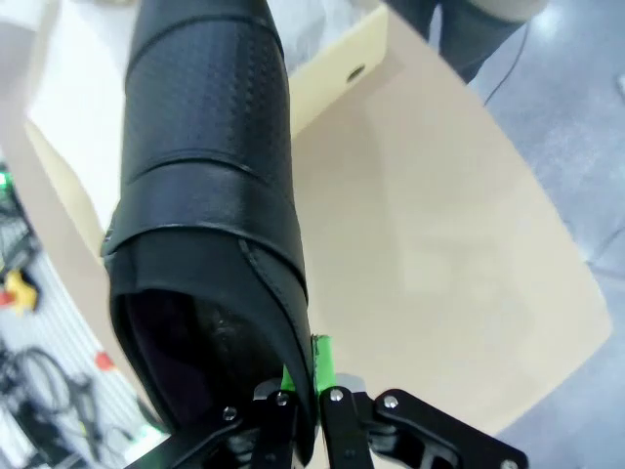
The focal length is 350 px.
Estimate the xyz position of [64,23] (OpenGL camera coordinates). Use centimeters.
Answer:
(-30.2, 26.7, -30.2)

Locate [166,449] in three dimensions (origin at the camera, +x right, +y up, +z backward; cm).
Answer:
(-3.8, -5.5, -7.8)

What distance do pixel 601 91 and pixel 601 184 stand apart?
40.4 cm

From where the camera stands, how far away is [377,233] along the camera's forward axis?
0.376m

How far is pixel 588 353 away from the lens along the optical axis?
34.2 cm

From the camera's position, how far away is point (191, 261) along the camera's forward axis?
3.37 inches

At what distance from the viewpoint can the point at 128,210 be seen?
94 mm

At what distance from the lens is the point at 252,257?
0.093m

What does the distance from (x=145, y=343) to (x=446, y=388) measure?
37.2cm

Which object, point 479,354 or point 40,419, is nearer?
point 479,354

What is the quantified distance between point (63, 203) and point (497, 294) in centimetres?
55.1

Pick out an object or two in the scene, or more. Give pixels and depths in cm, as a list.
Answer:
- shoe [210,186]: 9.4 cm

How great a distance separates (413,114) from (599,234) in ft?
4.180

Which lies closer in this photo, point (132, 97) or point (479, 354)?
point (132, 97)

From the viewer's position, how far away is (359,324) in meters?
0.389

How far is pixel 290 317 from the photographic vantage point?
98mm

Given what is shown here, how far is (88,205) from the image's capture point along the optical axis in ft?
1.374

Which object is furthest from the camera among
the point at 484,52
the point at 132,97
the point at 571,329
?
the point at 484,52
